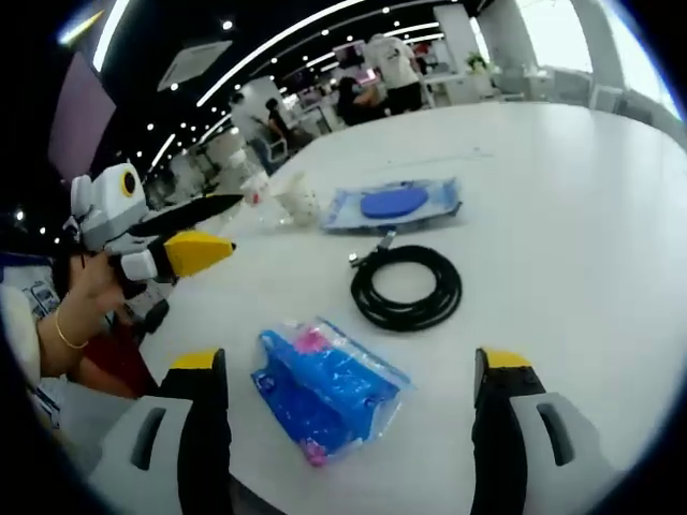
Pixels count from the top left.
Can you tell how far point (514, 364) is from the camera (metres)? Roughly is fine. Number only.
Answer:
0.07
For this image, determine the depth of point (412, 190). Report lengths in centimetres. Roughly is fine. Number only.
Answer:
33
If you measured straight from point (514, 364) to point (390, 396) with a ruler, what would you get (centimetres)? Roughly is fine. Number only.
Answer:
10
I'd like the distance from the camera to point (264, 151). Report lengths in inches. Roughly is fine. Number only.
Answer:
120
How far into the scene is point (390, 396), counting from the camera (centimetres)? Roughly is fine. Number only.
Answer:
14
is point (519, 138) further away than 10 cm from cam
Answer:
yes
